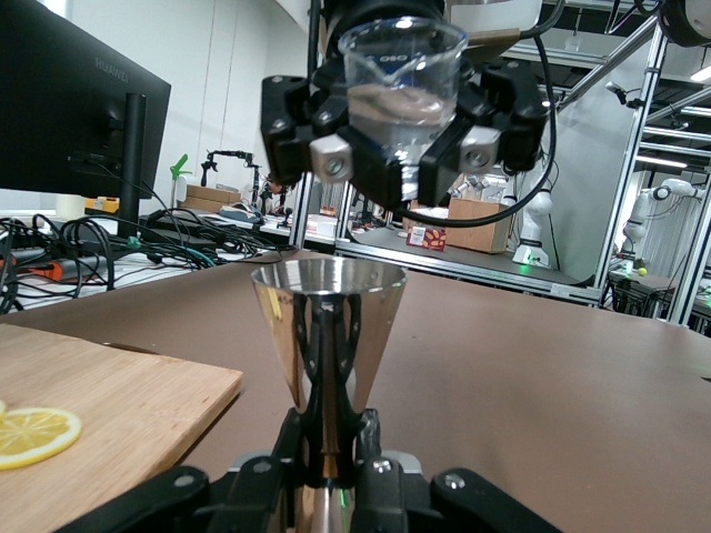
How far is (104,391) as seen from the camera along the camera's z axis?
316 mm

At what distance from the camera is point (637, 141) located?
180.2 centimetres

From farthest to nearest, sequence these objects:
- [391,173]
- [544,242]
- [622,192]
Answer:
[544,242]
[622,192]
[391,173]

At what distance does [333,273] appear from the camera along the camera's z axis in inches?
5.70

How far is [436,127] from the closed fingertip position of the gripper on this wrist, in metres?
0.151

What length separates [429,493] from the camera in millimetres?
112

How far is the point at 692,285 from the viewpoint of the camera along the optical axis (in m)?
1.243

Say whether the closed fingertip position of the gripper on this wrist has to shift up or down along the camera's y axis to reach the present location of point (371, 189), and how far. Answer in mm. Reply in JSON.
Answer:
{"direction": "up", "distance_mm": 104}

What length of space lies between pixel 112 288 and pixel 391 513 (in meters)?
0.674

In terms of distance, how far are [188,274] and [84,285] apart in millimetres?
200

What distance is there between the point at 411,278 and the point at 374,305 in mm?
1144

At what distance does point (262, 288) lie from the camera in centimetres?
11.6

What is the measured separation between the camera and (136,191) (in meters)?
0.949

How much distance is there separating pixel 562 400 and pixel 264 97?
472mm

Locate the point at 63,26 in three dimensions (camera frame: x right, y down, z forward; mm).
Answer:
(-536, -446, 776)

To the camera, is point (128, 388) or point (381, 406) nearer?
point (128, 388)

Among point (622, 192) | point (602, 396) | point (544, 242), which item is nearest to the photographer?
point (602, 396)

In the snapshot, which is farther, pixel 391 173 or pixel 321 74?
pixel 321 74

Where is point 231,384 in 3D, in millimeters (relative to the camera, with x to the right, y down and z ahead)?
(-108, 96, 362)

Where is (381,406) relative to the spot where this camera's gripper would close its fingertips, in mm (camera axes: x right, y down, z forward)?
(32, 68, 247)

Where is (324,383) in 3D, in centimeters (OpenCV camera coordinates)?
(-0.9, 3.0, 11.4)

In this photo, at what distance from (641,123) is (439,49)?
202.0 cm

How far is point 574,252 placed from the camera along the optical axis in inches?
90.53

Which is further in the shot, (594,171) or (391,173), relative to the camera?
(594,171)

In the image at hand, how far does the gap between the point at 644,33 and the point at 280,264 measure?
2387 mm

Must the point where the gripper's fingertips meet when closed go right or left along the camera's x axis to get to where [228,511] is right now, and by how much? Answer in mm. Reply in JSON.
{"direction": "left", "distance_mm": 18}

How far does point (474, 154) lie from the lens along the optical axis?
0.725 feet
